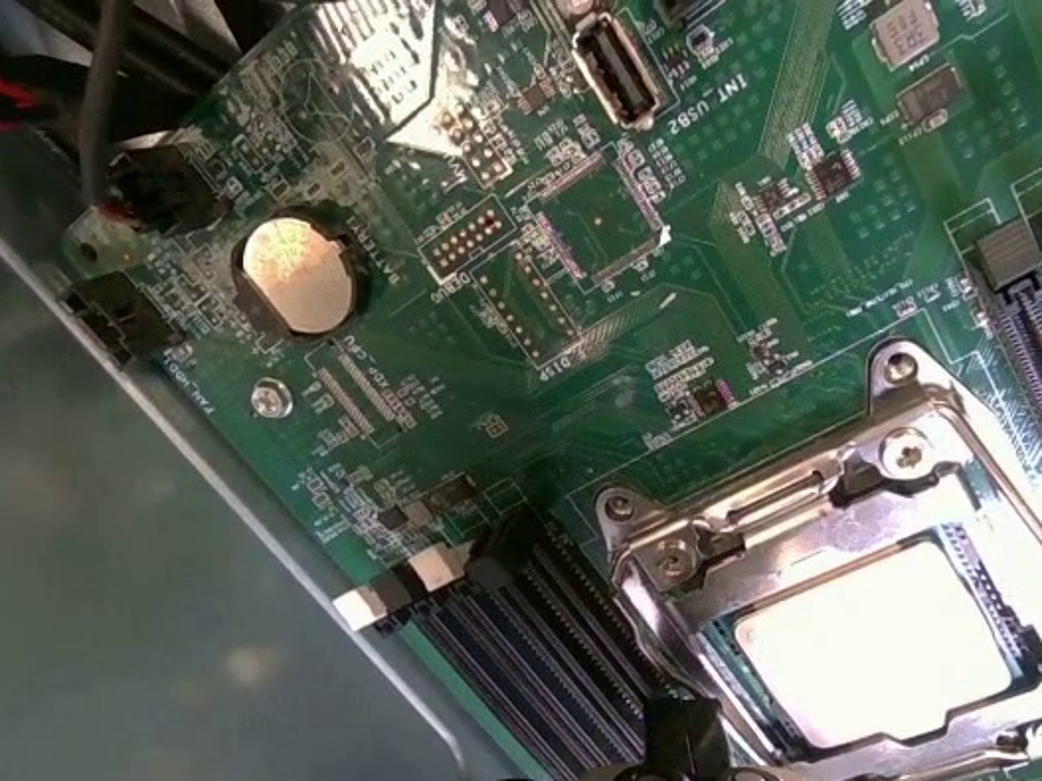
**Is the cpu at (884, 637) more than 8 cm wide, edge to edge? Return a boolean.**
False

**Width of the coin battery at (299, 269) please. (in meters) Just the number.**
0.020

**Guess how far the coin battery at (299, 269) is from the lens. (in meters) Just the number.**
0.132

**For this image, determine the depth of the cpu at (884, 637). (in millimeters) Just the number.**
145

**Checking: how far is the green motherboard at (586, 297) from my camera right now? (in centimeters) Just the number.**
13.2

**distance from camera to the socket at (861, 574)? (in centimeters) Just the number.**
14.0

